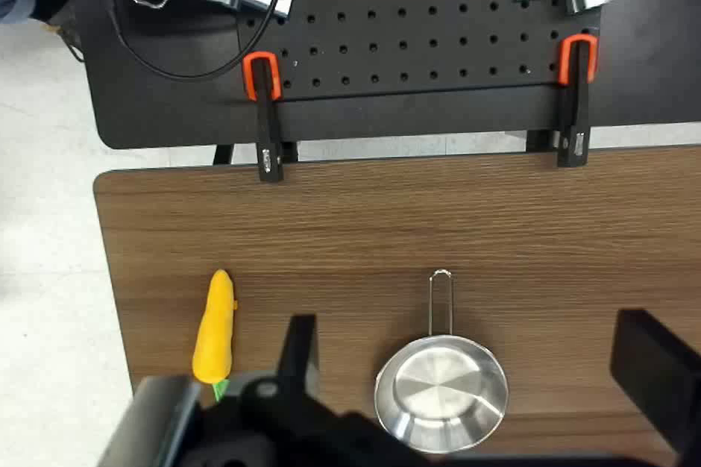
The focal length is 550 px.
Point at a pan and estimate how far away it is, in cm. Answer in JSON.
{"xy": [440, 395], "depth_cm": 57.6}
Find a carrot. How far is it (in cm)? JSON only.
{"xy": [215, 331], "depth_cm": 51.6}
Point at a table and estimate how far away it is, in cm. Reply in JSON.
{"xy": [493, 216], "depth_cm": 52.2}
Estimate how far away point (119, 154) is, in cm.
117.8
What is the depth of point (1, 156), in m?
1.192
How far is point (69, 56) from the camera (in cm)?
111.4
